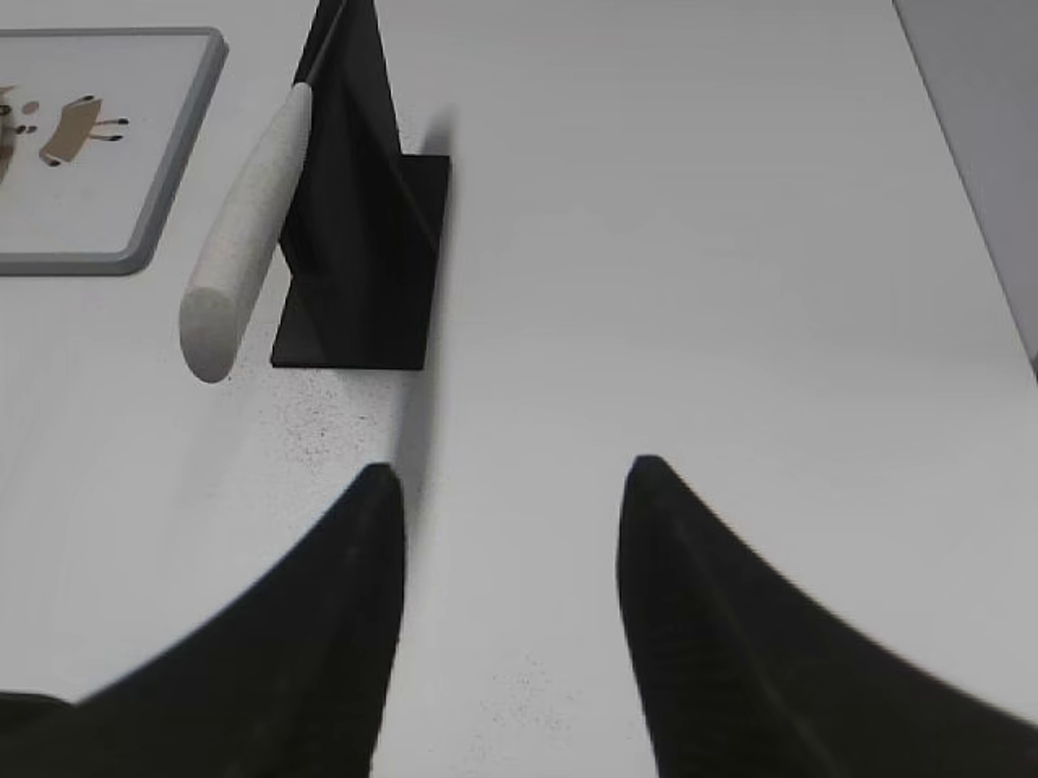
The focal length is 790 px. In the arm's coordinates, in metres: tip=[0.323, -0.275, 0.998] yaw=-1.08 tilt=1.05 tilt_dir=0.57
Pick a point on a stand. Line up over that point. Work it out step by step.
Stand: pixel (365, 243)
Where the gripper would land: (584, 767)
Gap right in the image ≈ -0.091 m
Gap up in the image ≈ 0.228 m
Image right, in the arm's axes = (cos(yaw), sin(yaw)) = (cos(-1.08), sin(-1.08)) = (0.471, -0.882)
Image up, in the arm's axes = (-sin(yaw), cos(yaw)) = (0.882, 0.471)
Move = gap right * image right + gap up * image up = -0.091 * (0.471, -0.882) + 0.228 * (0.882, 0.471) = (0.158, 0.188) m
Goal = tip + move = (0.323, -0.275) + (0.158, 0.188) = (0.481, -0.087) m
Distance to move = sqrt(0.158^2 + 0.188^2) = 0.246 m
Lined up to begin with (within 0.02 m)? 0.246 >= 0.02, so no
